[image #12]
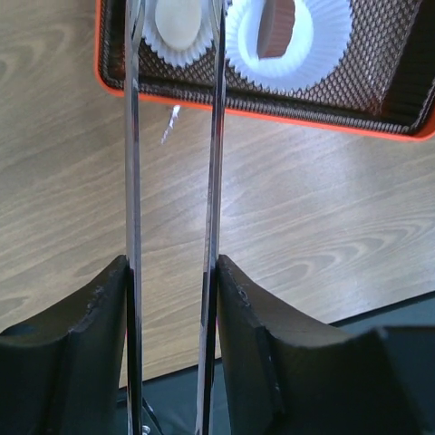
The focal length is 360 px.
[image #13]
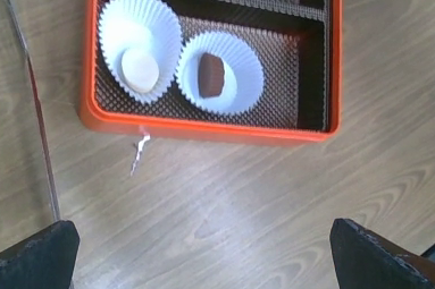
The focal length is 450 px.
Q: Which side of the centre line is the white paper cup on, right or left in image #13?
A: Left
